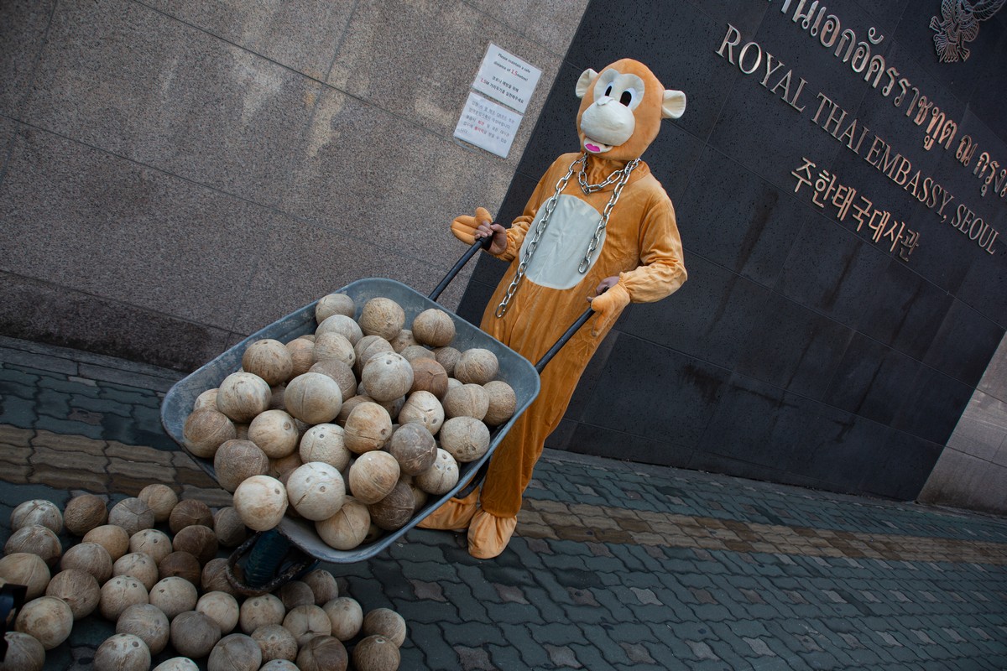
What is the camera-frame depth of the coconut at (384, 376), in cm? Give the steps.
Edge pixels: (361, 376), (413, 376)
Physical size across the view: about 18.3 cm
Apparent size = 413 - 361 = 52 px
Focal length: about 710 px
Depth = focal length * physical size / apparent size = 710 * 18.3 / 52 = 249.9 cm
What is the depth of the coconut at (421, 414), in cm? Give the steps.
Edge pixels: (402, 407), (444, 420)
Physical size across the view: about 15.8 cm
Apparent size = sqrt((444 - 402)^2 + (420 - 407)^2) = 44 px
Depth = focal length * physical size / apparent size = 710 * 15.8 / 44 = 255.0 cm
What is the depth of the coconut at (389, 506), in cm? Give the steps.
Edge pixels: (372, 523), (412, 490)
Physical size across the view: about 16.7 cm
Apparent size = sqrt((412 - 372)^2 + (523 - 490)^2) = 52 px
Depth = focal length * physical size / apparent size = 710 * 16.7 / 52 = 228.0 cm
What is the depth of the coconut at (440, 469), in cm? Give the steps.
Edge pixels: (452, 455), (424, 491)
Physical size across the view: about 15.5 cm
Apparent size = sqrt((452 - 424)^2 + (491 - 455)^2) = 46 px
Depth = focal length * physical size / apparent size = 710 * 15.5 / 46 = 239.2 cm
